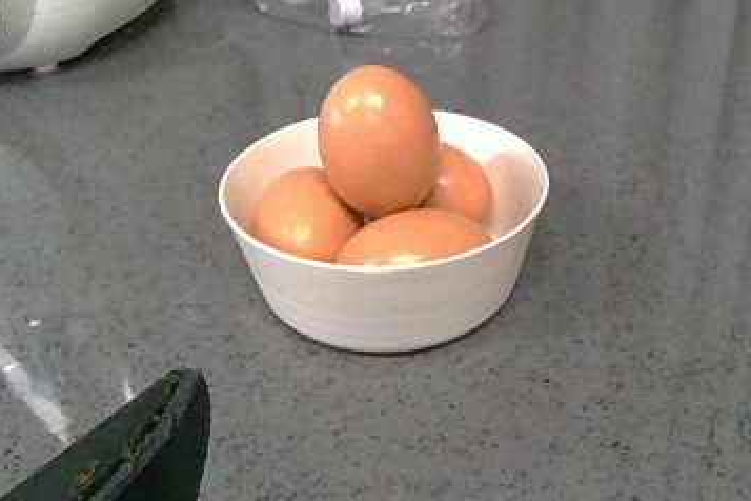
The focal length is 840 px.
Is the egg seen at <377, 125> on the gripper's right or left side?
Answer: Confirmed: left.
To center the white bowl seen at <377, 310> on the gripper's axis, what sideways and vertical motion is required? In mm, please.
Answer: You'd move 37 millimeters to the left and 94 millimeters down.
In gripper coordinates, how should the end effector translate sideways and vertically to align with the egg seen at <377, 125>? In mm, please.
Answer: The sideways and vertical offset from the gripper's axis to the egg seen at <377, 125> is 38 millimeters to the left and 46 millimeters down.
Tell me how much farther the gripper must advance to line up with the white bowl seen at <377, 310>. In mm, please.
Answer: The white bowl seen at <377, 310>: 142 millimeters.
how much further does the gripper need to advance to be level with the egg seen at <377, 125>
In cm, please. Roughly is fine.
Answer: I'd say 18 centimeters.
